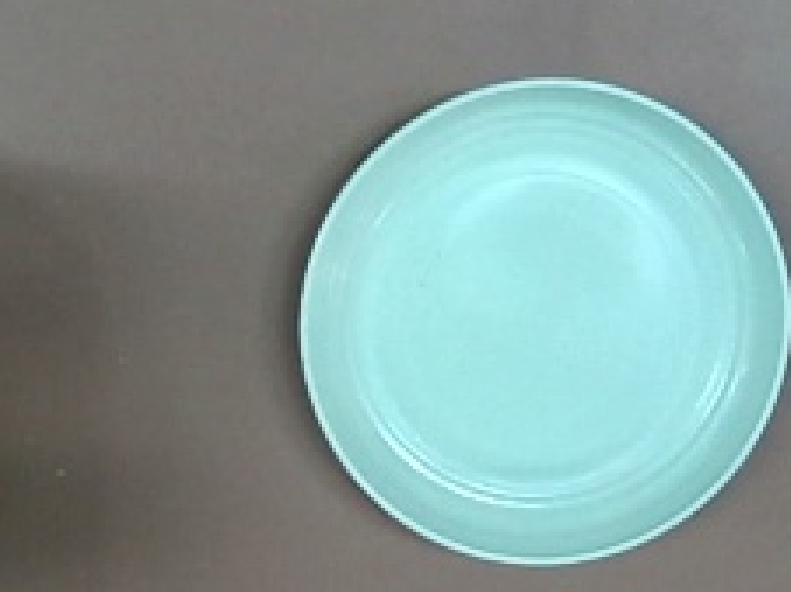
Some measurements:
Operator: Would a ruler show the mint-green plate at (544, 310) as wider than 30 cm?
A. No
B. Yes
Robot: A
Operator: If I'm looking through this camera, how far away is the mint-green plate at (544, 310)?
A. 56 cm
B. 36 cm
Robot: A
